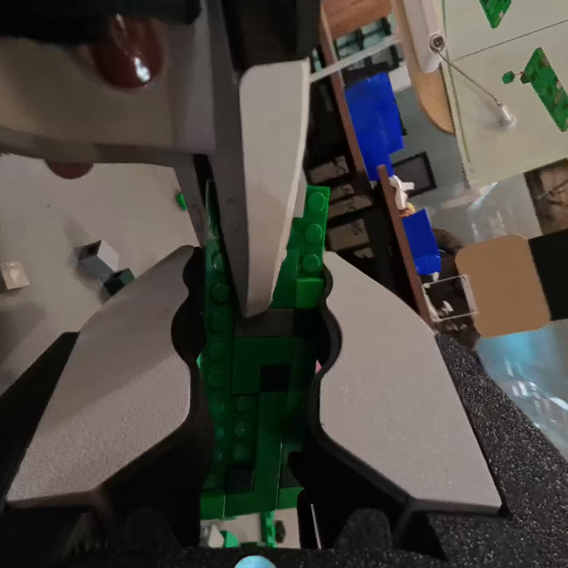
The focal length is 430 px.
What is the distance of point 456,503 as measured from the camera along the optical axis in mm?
63

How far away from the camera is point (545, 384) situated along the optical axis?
3528mm

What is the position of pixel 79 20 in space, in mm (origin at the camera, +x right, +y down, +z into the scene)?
(-32, -41, 66)

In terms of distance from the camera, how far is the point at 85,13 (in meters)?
0.061

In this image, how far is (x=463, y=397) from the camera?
8.0 cm

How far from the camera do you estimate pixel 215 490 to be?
12.1cm

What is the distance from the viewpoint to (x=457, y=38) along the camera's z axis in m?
0.344

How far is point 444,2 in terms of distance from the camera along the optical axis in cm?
33.3

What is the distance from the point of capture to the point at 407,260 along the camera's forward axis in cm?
162.7

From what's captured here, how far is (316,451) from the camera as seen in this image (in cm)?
7.1
